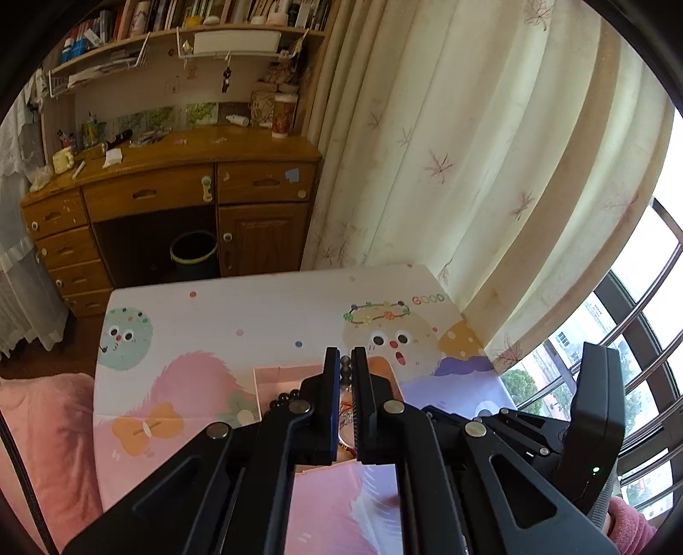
Input: Distance of the spot at (369, 495) from the lens in millimetres?
Output: Roughly 250mm.
Input: If I drew a straight line from the spot at (301, 231) to the spot at (145, 350), how long would it be in millimetres?
Output: Roughly 774mm.
Input: What's the range from the camera to the spot at (145, 350) in millimetres?
Output: Roughly 306mm.
Input: Depth to the spot at (542, 264), please. In millimetres, please.
Output: Roughly 310mm.
Input: Tell me which of the spot at (146, 375) and the spot at (368, 305) is more distant from the lens.
Output: The spot at (368, 305).
Input: Estimate the camera's range to the spot at (301, 231). In millimetres, please.
Output: Roughly 997mm.
